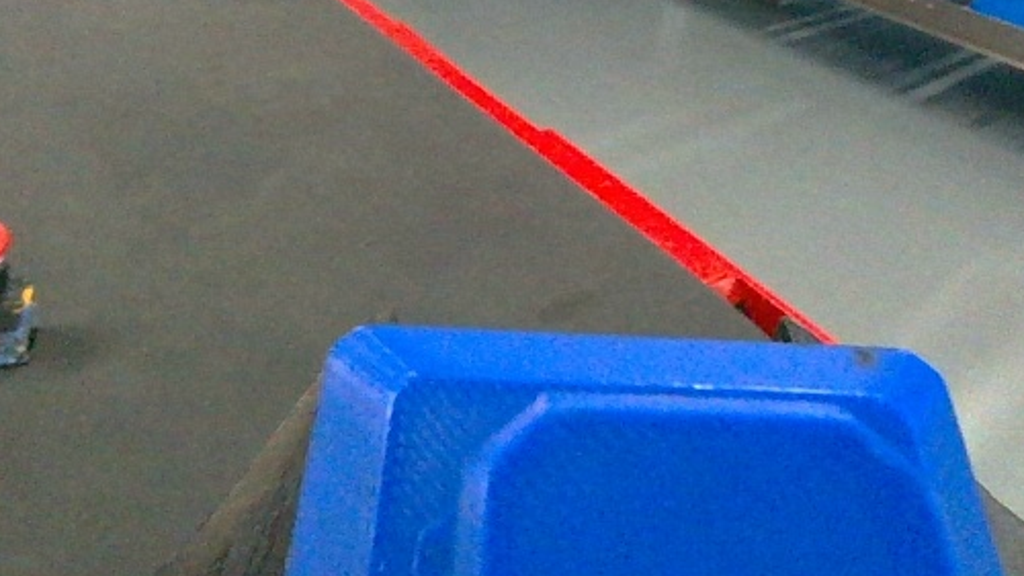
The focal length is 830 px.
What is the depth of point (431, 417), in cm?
6.9
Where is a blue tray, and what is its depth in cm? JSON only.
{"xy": [510, 488], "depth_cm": 6.4}
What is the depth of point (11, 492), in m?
0.386
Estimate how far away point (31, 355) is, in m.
0.456
